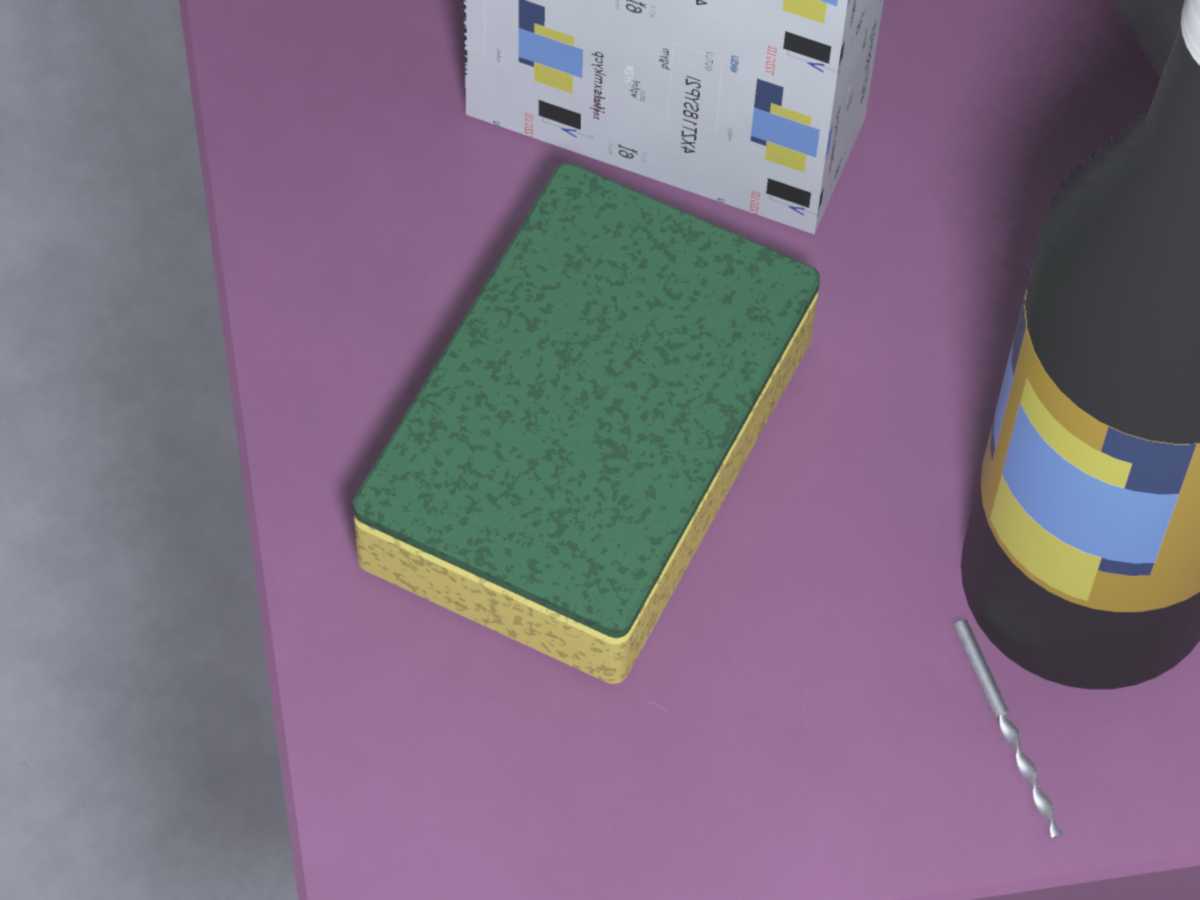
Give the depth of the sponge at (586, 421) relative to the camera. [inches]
30.9
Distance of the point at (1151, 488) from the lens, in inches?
27.8
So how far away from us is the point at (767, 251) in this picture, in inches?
31.9
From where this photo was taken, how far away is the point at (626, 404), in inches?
31.0
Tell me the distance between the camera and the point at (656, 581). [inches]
30.3
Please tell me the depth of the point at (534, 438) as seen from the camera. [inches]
30.8
